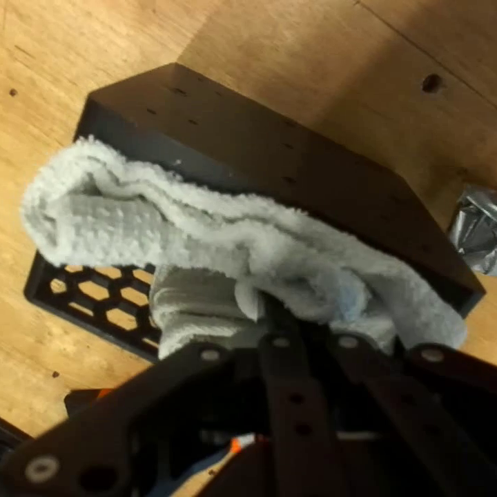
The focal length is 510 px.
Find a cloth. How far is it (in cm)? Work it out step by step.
Position in the image: (112, 212)
Opposite edges: (26, 189), (426, 283)
Apparent size = sqrt((426 - 26)^2 + (283 - 189)^2) = 411 px
Actual size: about 11.8 cm
Distance from the camera = focal length * actual size / apparent size = 510 * 11.8 / 411 = 14.6 cm
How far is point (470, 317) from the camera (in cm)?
29.8
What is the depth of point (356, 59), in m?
0.253
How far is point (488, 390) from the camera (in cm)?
10.7
